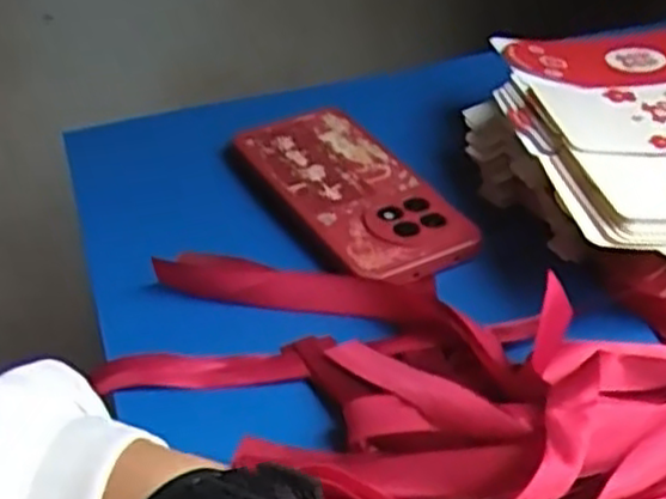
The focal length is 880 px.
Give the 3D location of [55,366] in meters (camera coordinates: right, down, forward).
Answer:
(-0.091, 0.039, 0.296)

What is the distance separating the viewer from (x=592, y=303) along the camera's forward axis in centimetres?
41.9

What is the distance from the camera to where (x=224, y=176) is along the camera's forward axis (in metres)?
0.557

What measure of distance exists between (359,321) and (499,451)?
0.387ft

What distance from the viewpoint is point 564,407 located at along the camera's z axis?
1.077 feet

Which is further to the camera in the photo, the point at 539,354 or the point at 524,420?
the point at 539,354

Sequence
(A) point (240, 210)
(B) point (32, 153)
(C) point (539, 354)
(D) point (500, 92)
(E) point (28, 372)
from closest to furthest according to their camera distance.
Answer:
(E) point (28, 372)
(C) point (539, 354)
(D) point (500, 92)
(A) point (240, 210)
(B) point (32, 153)

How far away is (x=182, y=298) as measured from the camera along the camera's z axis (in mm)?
438

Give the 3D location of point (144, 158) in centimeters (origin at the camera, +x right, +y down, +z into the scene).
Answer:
(-11.7, -5.6, 56.8)

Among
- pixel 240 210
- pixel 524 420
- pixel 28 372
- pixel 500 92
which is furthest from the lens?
pixel 240 210

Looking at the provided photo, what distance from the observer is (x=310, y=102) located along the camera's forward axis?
1.838 feet

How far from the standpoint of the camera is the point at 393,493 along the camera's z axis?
32.5cm

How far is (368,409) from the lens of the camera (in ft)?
1.135

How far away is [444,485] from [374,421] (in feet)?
0.121

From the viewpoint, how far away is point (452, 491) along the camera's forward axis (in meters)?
0.323

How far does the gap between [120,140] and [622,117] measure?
302mm

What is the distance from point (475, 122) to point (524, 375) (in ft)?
0.690

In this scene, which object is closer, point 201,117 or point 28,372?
point 28,372

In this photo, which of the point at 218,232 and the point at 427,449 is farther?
the point at 218,232

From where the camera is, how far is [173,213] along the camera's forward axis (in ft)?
1.921

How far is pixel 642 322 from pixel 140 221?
0.333 m

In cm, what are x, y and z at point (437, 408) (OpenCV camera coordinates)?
(4.0, 6.1, 33.6)

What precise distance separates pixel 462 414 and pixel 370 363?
0.215ft
